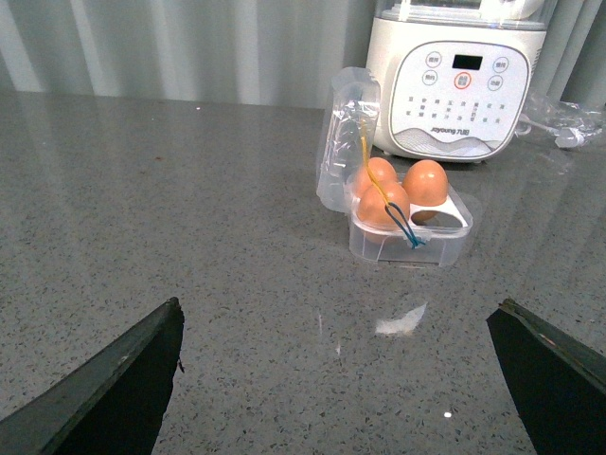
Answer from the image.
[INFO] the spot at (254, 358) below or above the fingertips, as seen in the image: below
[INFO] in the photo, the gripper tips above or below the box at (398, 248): below
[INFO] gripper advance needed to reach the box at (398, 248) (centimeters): 18.5
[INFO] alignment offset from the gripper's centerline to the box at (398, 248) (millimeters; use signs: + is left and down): (-70, 97)
